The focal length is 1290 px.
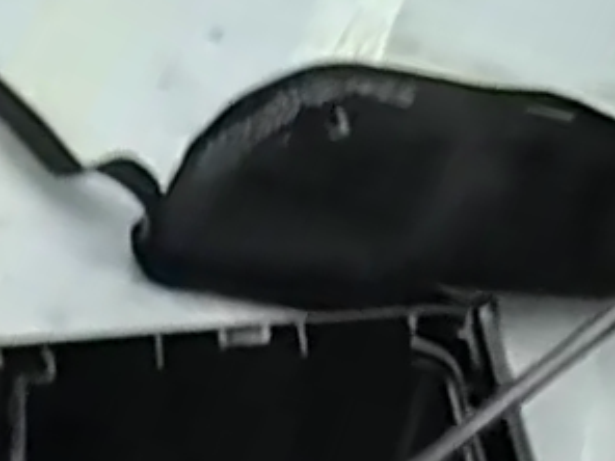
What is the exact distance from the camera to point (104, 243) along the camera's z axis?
66.3 centimetres

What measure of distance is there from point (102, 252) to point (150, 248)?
3.0 cm

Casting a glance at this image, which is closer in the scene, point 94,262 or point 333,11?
point 94,262

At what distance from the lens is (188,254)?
647mm

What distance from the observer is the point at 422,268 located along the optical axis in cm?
65.1

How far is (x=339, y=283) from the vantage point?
65.1cm

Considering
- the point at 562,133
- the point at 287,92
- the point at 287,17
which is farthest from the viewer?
the point at 287,17

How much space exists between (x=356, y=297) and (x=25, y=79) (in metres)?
0.236

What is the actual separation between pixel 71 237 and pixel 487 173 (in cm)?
21.3

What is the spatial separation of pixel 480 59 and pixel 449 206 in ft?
0.929

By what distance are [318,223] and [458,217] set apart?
0.068m

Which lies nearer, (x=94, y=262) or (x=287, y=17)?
(x=94, y=262)

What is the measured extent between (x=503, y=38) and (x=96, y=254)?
390 mm

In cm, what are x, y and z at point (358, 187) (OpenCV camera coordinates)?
(2.5, -2.1, 65.0)

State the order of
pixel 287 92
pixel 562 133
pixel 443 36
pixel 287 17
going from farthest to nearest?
pixel 443 36 → pixel 287 17 → pixel 287 92 → pixel 562 133

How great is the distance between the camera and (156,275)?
651 mm

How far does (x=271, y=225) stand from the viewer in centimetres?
64.9

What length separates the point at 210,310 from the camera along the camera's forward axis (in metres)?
0.646

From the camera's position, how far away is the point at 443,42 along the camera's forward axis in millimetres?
928

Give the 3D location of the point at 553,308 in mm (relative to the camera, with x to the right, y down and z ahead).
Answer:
(123, 39, 666)

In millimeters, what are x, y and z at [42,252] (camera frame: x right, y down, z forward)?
(-136, 11, 658)

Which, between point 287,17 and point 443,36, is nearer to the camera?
point 287,17

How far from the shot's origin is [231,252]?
25.52 inches
